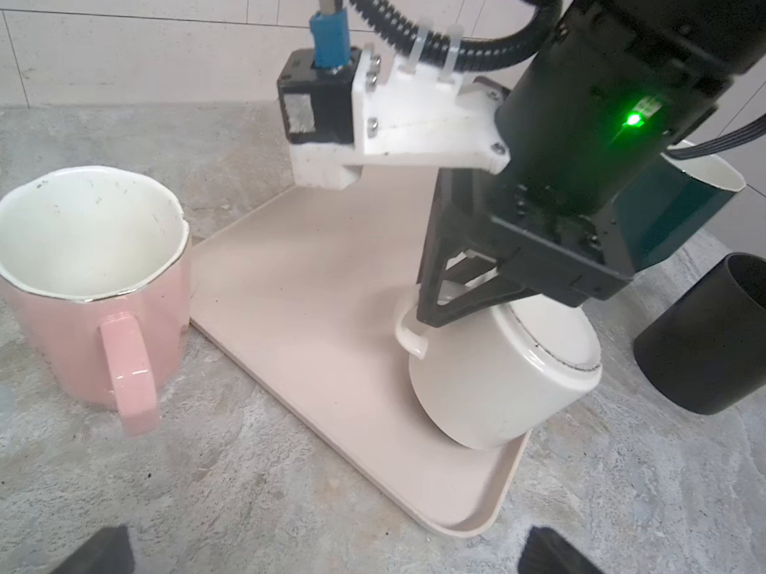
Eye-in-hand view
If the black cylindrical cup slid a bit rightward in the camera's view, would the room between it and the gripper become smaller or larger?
larger
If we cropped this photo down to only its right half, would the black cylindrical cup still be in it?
yes
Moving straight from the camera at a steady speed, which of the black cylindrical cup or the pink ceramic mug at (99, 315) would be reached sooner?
the pink ceramic mug
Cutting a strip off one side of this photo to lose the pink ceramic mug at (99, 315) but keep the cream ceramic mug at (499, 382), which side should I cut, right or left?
left
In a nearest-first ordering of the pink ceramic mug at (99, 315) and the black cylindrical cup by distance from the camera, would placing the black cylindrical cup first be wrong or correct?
wrong
